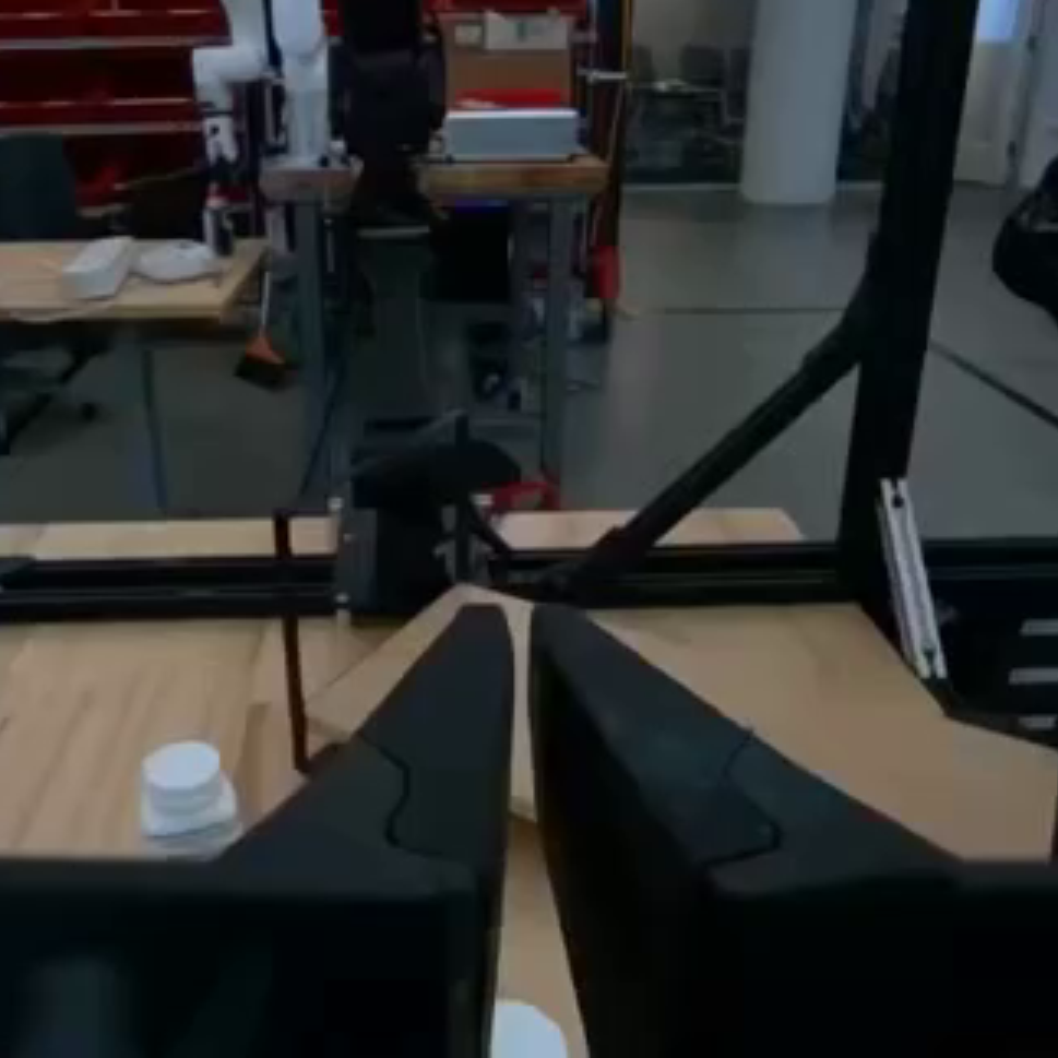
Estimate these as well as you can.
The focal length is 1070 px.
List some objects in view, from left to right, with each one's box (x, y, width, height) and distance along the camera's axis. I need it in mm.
- orange broom: [236, 272, 56, 118]; 3915 mm
- black office chair: [678, 46, 49, 46]; 5159 mm

